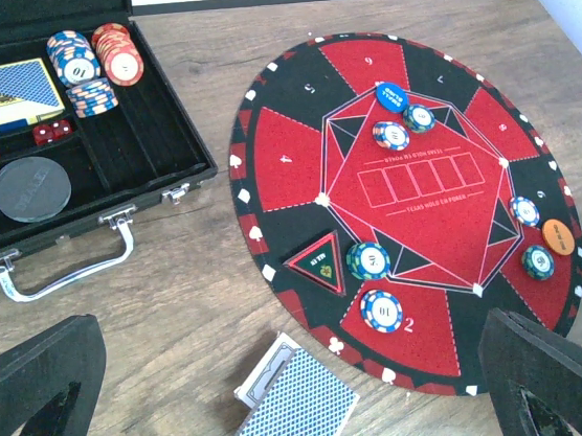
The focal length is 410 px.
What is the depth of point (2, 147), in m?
0.370
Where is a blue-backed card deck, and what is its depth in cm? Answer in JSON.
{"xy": [0, 98], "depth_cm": 37.5}
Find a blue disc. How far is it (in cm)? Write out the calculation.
Position in the image: (394, 98)
Edges: (379, 84), (404, 109)
Size in the image = sqrt((404 - 379)^2 + (109 - 84)^2) = 35 px
Actual size: about 4.7 cm
Depth = focal length * actual size / size in the image = 410 * 4.7 / 35 = 55.1 cm
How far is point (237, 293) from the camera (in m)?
0.387
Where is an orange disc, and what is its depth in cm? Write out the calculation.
Position in the image: (559, 237)
Edges: (549, 219), (566, 254)
Size in the image = sqrt((566 - 549)^2 + (254 - 219)^2) = 39 px
Actual size: about 4.8 cm
Depth = focal length * actual size / size in the image = 410 * 4.8 / 39 = 50.5 cm
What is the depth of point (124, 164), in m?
0.398
